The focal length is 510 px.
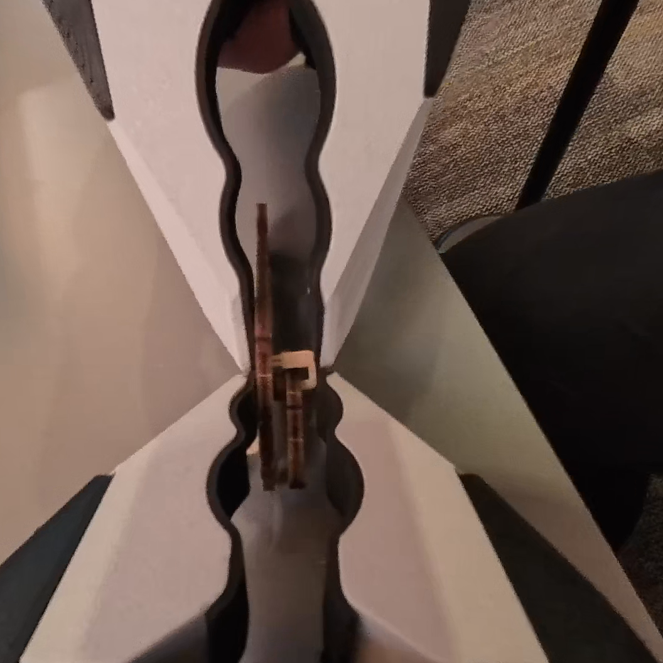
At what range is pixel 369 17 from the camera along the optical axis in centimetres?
11.1

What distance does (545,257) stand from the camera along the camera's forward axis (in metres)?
0.300

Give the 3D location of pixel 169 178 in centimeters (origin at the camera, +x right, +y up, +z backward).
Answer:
(-3.6, 3.2, -11.6)

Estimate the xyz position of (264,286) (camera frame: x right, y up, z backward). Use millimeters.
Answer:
(-20, 11, -144)

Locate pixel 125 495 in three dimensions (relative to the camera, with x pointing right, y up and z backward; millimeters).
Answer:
(-37, -29, -82)

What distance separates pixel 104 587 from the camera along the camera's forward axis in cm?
6.4

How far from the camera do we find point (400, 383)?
0.170m

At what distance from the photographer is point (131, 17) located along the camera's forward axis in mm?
108

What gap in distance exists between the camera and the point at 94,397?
0.176 metres

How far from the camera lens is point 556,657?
0.060m

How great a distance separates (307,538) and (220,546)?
0.084m

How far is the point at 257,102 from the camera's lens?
0.225 m

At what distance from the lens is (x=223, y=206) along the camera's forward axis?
0.118m

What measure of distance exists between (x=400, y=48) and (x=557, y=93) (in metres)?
1.123

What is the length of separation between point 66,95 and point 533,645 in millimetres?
268
